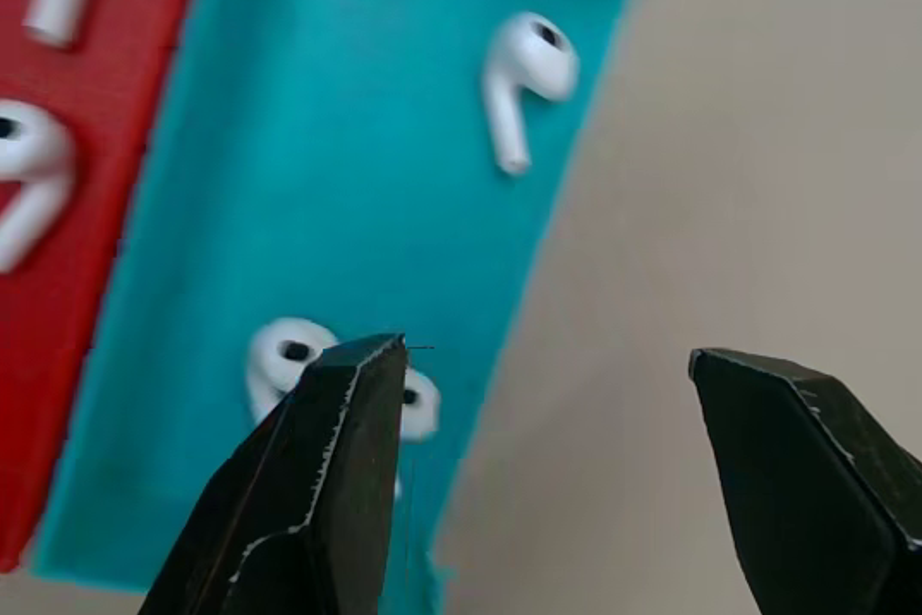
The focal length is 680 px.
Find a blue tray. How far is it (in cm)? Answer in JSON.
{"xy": [321, 184], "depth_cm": 13.7}
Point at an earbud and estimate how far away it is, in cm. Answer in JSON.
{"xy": [18, 141], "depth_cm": 11.5}
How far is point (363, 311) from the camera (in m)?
0.145
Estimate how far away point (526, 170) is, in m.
0.148
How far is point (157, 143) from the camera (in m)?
0.113
